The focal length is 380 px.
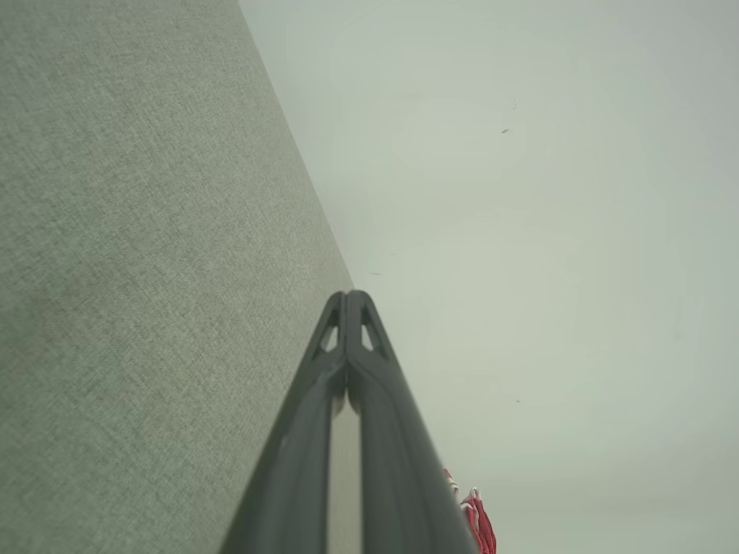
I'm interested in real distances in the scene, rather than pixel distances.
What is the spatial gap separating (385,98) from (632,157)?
315 mm

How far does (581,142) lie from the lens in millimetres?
479

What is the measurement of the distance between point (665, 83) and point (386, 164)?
0.331 meters

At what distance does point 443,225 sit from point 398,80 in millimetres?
201

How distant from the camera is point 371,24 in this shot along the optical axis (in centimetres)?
44.1

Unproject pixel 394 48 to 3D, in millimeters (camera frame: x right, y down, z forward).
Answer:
(29, -272, 450)

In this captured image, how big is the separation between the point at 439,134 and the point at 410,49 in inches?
4.07

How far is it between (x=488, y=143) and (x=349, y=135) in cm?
18.0

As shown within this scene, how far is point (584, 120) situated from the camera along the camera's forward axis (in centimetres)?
46.7

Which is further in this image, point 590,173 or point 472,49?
point 590,173

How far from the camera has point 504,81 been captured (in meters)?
0.459

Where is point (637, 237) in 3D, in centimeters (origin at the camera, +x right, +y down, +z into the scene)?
(36.6, -5.4, 52.8)

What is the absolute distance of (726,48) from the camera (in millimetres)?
420

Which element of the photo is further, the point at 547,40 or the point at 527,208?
the point at 527,208

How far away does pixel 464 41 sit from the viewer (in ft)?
1.456

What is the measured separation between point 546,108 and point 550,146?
46 millimetres

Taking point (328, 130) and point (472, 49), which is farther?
point (328, 130)

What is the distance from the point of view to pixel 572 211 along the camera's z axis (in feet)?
1.736

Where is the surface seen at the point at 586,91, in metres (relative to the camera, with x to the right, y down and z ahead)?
(0.255, -0.218, 0.453)

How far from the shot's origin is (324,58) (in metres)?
0.461

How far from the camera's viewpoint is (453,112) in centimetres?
47.7
